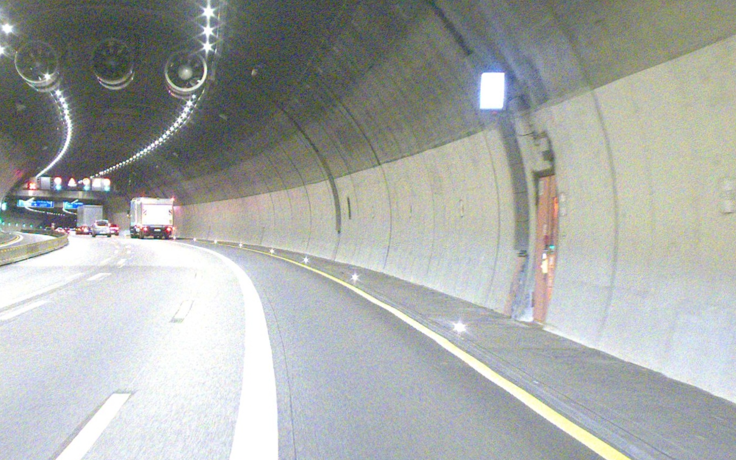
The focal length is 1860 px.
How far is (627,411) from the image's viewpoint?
1509 cm

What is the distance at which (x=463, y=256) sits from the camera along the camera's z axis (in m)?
38.3

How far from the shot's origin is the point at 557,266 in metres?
26.5

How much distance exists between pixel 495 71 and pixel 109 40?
41.2m

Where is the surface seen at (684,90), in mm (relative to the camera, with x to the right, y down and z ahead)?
(3016, -1321, 17755)

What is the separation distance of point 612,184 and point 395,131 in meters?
25.2

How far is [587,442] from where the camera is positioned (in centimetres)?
1322

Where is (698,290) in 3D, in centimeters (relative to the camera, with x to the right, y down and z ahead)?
(315, 57, 1777)

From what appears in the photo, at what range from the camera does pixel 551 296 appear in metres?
27.0

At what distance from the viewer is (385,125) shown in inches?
1911

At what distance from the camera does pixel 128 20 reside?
61302 mm

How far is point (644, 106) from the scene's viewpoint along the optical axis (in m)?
19.6

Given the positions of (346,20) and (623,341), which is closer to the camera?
(623,341)

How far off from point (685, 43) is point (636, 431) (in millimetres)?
4597

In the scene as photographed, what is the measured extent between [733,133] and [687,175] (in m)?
2.02

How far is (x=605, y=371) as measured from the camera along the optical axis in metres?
19.3

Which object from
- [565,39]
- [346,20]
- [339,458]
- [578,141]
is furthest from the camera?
[346,20]

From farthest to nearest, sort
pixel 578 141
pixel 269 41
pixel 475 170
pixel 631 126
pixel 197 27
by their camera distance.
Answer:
1. pixel 197 27
2. pixel 269 41
3. pixel 475 170
4. pixel 578 141
5. pixel 631 126

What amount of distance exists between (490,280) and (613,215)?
1099 centimetres

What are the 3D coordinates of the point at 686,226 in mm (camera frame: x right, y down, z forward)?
(3159, -32, 18500)

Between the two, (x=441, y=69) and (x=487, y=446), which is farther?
(x=441, y=69)

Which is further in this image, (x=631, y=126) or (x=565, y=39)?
(x=565, y=39)

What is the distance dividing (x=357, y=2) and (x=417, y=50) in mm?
2020
